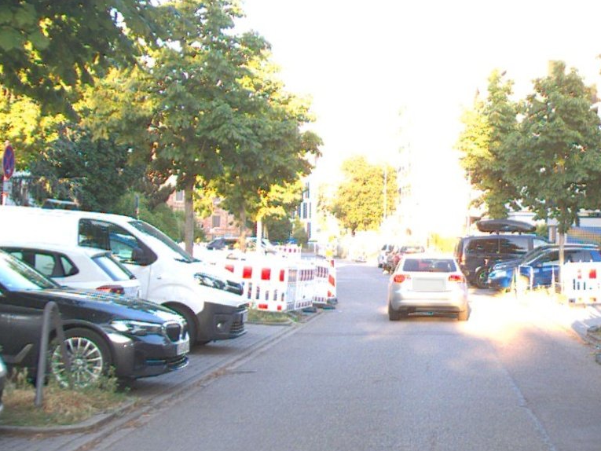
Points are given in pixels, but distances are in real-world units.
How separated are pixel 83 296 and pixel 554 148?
2771 cm

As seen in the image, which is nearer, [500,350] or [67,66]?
[67,66]

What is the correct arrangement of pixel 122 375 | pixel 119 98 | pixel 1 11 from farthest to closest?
pixel 119 98, pixel 122 375, pixel 1 11

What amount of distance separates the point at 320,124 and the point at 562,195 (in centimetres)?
786

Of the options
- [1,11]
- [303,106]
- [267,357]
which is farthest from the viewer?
[303,106]

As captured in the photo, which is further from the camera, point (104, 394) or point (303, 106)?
point (303, 106)

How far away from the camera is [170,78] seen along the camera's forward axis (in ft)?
84.0

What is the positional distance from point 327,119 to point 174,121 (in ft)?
49.6

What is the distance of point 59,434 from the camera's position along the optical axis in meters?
10.6

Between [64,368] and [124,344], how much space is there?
2.15 ft

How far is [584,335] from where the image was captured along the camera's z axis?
2310 centimetres

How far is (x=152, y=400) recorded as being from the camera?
13110mm

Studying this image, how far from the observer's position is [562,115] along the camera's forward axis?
38.8 metres

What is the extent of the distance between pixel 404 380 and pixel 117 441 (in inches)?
193

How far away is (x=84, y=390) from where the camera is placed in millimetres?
12102

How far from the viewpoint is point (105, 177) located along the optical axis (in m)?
58.5

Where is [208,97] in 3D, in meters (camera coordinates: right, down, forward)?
(-1.86, -2.52, 26.64)

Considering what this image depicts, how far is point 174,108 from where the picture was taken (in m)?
25.5

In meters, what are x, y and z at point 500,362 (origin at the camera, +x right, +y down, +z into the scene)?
(2.73, 1.79, 17.17)

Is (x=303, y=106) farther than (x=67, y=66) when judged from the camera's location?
Yes

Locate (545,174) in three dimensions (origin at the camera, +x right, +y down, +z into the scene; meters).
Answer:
(7.99, -1.58, 40.94)

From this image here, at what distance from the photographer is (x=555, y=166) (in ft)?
132

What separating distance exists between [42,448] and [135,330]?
10.7 feet
